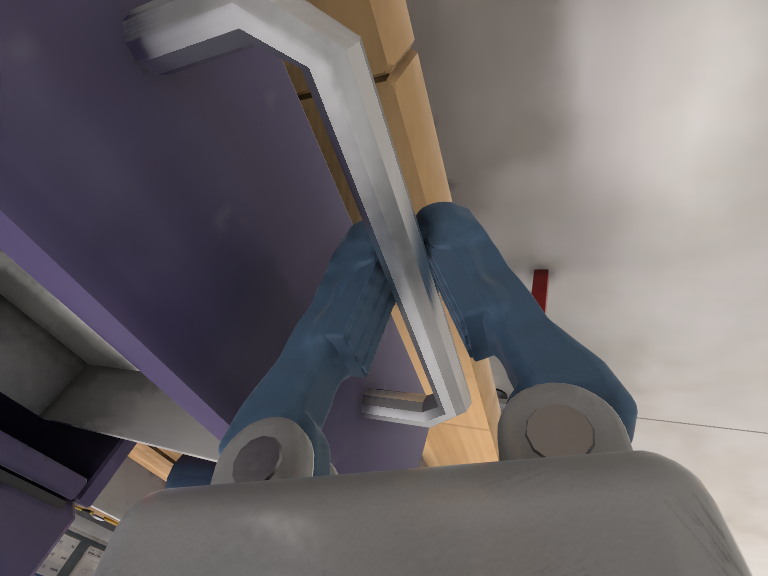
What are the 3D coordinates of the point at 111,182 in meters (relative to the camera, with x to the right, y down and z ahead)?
(-0.050, -0.019, 0.078)

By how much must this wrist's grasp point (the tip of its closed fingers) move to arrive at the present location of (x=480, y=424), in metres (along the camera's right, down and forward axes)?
(0.080, 0.139, 0.263)

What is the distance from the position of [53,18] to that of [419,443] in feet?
0.703

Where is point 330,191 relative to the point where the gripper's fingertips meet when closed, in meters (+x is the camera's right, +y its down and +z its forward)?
(-0.026, -0.020, 0.023)

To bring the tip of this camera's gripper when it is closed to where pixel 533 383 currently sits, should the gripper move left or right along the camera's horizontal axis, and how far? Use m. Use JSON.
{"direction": "right", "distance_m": 0.017}

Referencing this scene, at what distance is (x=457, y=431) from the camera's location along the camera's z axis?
0.409m

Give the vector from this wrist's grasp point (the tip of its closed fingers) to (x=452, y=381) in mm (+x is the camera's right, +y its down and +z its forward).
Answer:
(13, 43, 10)

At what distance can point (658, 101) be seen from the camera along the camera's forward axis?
94.1 cm

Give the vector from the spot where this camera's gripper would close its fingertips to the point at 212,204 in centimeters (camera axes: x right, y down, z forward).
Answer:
(-4.8, -0.6, -2.3)

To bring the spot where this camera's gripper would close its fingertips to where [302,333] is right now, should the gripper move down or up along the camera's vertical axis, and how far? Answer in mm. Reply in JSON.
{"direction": "down", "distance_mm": 24}

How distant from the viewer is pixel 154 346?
87 mm

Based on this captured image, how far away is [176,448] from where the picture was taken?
0.262m

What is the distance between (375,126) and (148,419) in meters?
0.289

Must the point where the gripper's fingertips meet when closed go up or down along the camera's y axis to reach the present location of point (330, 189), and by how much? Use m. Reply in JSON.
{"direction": "up", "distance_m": 0.020}

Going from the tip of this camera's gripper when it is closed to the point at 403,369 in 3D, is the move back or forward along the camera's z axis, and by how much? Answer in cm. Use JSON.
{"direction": "forward", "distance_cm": 8.2}

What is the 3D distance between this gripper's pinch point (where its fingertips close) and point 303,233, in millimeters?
34

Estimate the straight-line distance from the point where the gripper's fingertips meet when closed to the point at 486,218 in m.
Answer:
1.240

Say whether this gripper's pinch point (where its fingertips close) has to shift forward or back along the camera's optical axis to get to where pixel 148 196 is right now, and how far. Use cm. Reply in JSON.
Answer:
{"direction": "back", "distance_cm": 3.8}

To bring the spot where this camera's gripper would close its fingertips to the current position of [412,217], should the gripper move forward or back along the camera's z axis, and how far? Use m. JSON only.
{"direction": "back", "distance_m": 0.027}

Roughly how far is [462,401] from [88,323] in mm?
106
